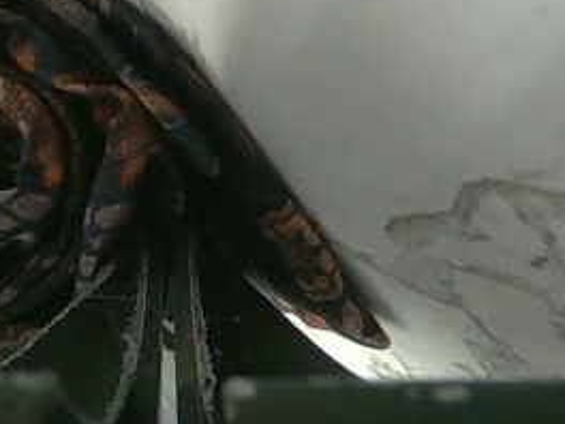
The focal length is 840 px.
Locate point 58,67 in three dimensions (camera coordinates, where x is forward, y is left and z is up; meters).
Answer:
(0.111, 0.030, 0.020)

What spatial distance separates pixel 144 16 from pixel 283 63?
0.087 ft

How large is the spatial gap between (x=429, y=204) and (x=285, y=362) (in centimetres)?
2.2

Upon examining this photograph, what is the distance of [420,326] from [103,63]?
55 mm

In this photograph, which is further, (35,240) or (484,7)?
(35,240)

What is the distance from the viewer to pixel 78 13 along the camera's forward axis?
0.108 m

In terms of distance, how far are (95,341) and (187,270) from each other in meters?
0.025

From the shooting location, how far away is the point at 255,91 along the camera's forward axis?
0.100 metres

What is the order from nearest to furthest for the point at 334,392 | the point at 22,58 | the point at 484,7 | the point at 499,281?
the point at 334,392
the point at 484,7
the point at 499,281
the point at 22,58

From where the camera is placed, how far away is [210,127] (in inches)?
4.31

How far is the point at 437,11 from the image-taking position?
0.215ft

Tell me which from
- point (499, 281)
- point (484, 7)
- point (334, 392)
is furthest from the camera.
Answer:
point (499, 281)

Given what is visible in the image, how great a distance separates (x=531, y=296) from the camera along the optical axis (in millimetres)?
88

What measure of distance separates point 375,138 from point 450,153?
11mm

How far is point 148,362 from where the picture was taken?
3.28 inches

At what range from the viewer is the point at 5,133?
0.116 metres

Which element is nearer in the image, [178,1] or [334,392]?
[334,392]

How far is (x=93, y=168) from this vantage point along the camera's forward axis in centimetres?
11.3

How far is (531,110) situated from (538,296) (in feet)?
0.089

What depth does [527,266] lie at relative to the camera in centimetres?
8.5

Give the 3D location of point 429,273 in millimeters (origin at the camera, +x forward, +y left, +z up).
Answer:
(102, -17, -7)

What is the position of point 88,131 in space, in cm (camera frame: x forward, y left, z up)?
(11.3, 2.7, 1.1)
